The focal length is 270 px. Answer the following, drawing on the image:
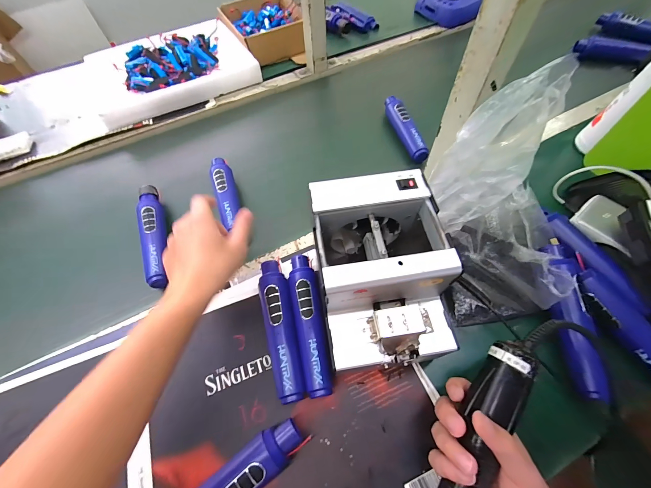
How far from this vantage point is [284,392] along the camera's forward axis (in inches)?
11.88

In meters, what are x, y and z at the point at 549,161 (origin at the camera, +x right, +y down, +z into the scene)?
(0.454, -0.167, 0.555)

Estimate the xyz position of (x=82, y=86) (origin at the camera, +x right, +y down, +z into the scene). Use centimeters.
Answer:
(-57.9, -37.5, 65.1)

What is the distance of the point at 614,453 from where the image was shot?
2.823 ft

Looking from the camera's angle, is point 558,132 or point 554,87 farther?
point 558,132

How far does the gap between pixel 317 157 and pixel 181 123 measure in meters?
0.42

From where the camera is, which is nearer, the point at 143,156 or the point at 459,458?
the point at 459,458

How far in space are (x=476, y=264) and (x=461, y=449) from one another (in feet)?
0.68

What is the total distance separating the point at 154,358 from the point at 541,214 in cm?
49.6

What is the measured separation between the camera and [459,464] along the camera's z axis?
226mm

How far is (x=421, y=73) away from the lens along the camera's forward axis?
794 mm

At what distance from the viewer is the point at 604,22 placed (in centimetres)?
70.4

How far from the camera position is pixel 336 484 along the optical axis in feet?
0.92

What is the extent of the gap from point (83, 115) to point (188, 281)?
2.107 ft

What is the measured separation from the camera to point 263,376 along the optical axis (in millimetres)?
336

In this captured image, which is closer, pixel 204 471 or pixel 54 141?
pixel 204 471

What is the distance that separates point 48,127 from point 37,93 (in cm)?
17.6

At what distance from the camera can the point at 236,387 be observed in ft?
1.08

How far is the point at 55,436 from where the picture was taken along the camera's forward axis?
0.607 feet

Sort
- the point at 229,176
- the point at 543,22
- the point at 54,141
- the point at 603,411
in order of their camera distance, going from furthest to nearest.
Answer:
1. the point at 543,22
2. the point at 54,141
3. the point at 229,176
4. the point at 603,411

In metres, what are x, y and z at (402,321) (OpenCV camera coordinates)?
(0.074, 0.074, 0.261)

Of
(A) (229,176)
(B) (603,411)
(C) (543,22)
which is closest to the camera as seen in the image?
(B) (603,411)

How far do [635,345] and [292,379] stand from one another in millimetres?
388
